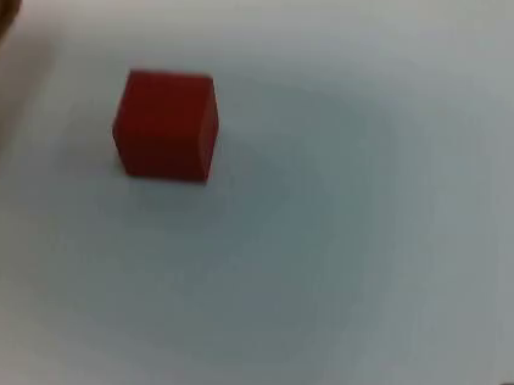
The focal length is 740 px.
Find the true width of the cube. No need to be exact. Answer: Close to 6 centimeters.
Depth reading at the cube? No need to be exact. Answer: Estimated at 41 centimeters.
